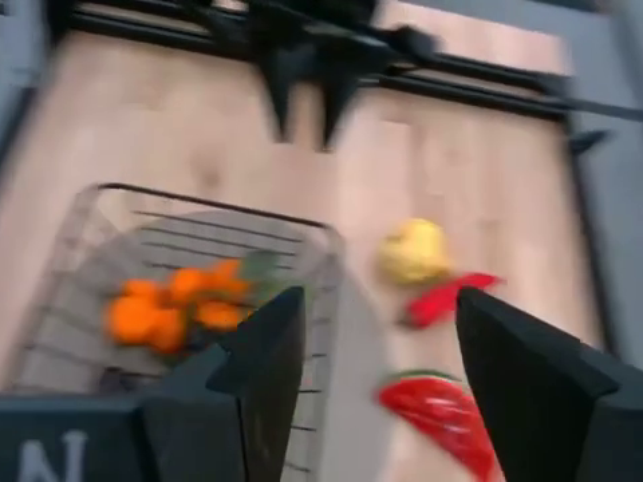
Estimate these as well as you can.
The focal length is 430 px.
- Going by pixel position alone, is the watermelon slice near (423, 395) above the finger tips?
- no
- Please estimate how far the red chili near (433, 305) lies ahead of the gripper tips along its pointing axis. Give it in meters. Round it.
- 0.34 meters
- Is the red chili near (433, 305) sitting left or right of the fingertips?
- right
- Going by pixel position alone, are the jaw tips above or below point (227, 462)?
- above
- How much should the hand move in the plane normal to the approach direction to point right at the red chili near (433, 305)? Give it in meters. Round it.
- right: 0.11 meters and down: 0.19 meters
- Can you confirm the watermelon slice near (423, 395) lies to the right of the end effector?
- yes
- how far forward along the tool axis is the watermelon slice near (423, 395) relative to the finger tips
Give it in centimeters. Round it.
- 27 centimeters
